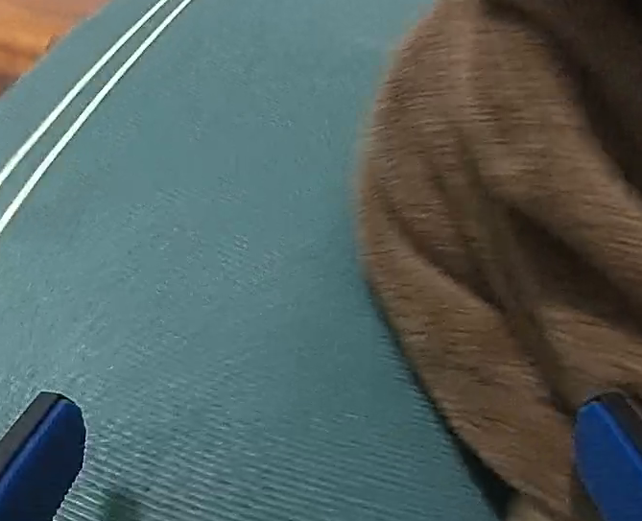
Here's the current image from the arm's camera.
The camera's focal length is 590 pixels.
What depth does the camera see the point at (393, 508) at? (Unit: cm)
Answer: 14.3 cm
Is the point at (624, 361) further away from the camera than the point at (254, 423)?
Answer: no
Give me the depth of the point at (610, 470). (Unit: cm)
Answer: 9.4 cm
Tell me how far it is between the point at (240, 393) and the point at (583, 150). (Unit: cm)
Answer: 10.5 cm
